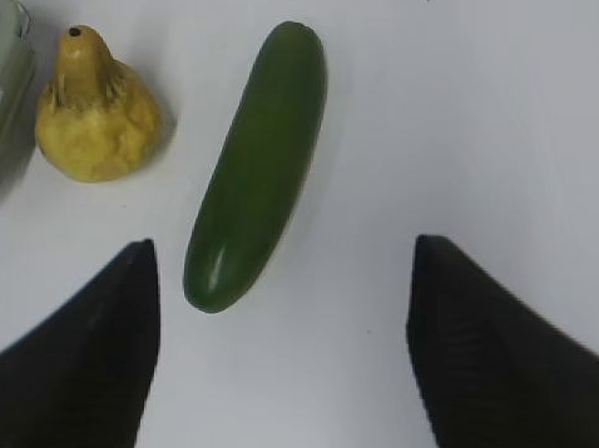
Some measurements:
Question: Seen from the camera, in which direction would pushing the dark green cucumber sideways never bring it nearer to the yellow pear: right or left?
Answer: right

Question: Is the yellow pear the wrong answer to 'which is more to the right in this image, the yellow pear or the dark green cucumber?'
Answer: yes

